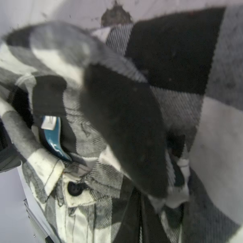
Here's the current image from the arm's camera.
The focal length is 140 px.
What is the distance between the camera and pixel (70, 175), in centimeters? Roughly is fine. Roughly 11 cm from the viewpoint.
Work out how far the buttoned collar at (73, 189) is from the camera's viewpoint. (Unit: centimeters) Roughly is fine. Estimated at 11 cm.
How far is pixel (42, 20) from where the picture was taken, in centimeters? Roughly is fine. Its depth is about 17 cm.
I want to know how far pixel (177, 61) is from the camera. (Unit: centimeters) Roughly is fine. 6 cm, roughly.
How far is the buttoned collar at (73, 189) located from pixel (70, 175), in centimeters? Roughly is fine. roughly 1 cm
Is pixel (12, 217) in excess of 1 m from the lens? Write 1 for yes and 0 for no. 0
